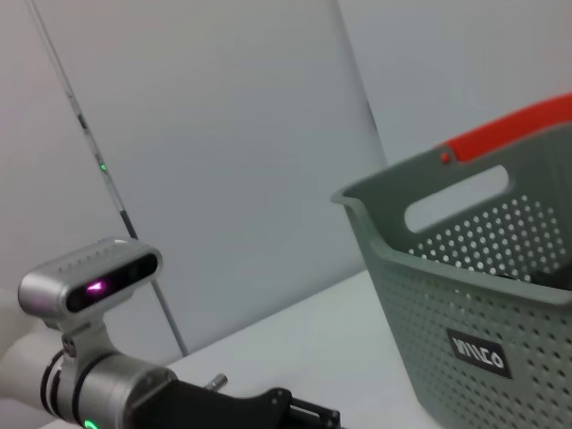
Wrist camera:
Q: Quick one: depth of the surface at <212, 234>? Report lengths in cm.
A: 88.6 centimetres from the camera.
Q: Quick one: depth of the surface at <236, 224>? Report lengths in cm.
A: 89.4 centimetres from the camera.
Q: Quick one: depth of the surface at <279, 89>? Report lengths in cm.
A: 88.7 centimetres from the camera.
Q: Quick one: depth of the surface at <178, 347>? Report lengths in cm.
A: 88.9 centimetres from the camera.
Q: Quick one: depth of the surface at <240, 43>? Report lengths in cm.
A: 86.2 centimetres from the camera.
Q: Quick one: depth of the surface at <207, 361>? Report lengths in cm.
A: 82.7 centimetres from the camera.
